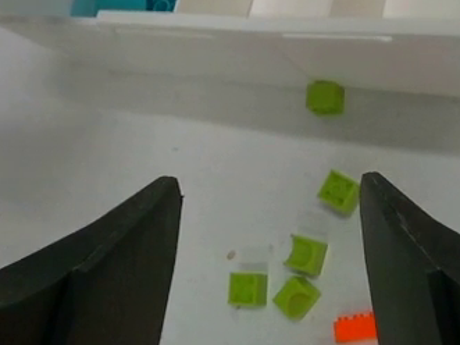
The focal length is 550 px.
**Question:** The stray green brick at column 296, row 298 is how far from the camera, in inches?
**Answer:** 10.5 in, roughly.

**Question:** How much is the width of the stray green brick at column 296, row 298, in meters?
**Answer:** I'd put it at 0.018 m.

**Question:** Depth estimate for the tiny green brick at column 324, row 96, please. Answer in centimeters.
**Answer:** About 28.9 cm from the camera.

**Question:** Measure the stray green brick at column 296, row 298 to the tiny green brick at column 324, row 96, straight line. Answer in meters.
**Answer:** 0.102 m or so.

